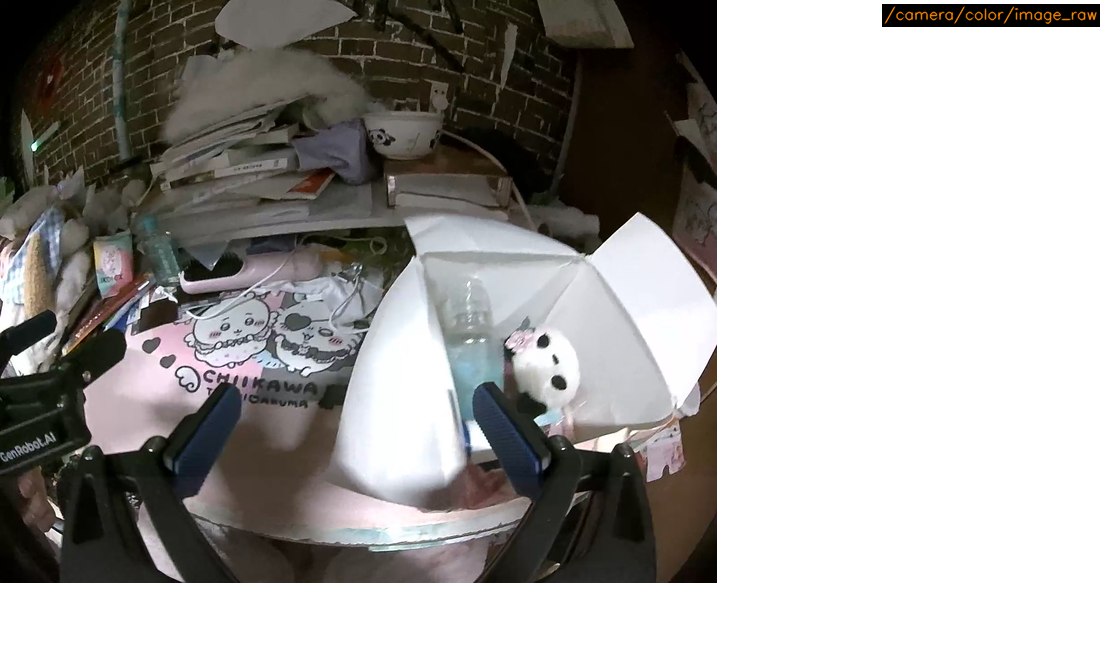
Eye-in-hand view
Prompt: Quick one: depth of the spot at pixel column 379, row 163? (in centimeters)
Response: 35.8

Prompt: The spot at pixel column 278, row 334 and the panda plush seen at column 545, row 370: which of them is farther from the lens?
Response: spot at pixel column 278, row 334

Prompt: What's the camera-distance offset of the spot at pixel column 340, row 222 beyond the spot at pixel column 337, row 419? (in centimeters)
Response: 8.5

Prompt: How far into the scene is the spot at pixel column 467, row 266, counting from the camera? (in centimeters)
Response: 17.9

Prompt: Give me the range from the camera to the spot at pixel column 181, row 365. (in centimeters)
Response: 25.4

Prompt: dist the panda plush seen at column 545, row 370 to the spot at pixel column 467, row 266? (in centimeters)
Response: 8.9

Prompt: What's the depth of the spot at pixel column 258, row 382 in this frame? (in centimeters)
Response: 25.1

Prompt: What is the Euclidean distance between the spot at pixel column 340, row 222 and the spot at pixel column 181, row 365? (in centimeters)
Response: 24.8

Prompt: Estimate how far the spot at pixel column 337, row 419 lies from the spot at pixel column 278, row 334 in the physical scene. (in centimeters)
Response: 12.0

